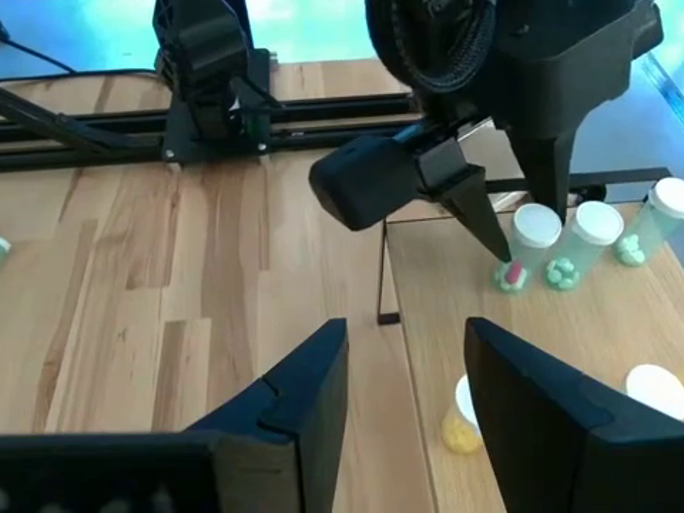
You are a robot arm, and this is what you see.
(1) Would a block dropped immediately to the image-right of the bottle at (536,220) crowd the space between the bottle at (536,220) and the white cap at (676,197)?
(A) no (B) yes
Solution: (B)
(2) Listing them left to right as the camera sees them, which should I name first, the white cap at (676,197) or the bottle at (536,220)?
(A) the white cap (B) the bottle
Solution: (B)
